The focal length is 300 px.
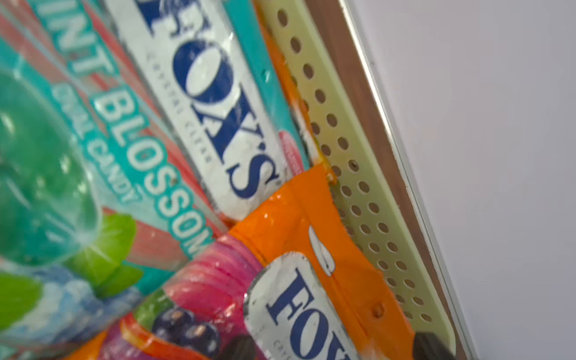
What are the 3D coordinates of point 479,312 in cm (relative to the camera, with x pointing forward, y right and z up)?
(33.0, 22.9, -14.7)

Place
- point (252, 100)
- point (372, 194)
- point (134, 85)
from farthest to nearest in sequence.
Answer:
point (372, 194), point (252, 100), point (134, 85)

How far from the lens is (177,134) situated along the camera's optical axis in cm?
11.9

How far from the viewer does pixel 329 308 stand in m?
0.153

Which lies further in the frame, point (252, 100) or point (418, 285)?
point (418, 285)

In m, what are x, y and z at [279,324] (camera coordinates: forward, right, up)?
(0.137, -0.003, -0.062)

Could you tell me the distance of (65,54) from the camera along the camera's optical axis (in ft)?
0.326

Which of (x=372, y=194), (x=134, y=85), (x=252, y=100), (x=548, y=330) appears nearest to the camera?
(x=134, y=85)

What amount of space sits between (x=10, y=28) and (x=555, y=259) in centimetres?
38.0

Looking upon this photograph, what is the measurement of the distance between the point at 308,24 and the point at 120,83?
0.355 ft

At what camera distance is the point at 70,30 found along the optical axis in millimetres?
99

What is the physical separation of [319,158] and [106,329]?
131 mm

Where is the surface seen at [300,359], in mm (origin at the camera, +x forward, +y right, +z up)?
(143, 7, -80)

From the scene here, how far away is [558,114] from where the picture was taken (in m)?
0.213

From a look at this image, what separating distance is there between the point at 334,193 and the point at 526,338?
293mm

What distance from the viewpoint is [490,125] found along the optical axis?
0.250 meters

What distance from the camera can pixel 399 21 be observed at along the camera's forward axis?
274 mm

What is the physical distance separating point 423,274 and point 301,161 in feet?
0.386

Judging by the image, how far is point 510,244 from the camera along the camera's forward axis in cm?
27.6

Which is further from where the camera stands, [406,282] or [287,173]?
[406,282]

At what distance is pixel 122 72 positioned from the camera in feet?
0.351

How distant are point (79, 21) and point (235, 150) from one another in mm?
63

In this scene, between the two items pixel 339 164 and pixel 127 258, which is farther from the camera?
pixel 339 164
